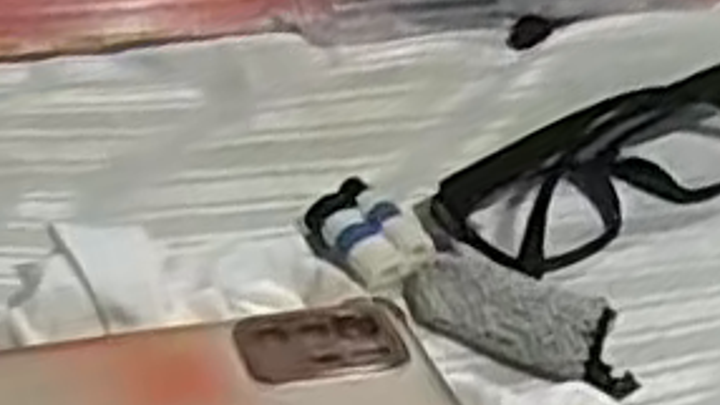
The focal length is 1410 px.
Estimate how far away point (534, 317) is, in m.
0.382
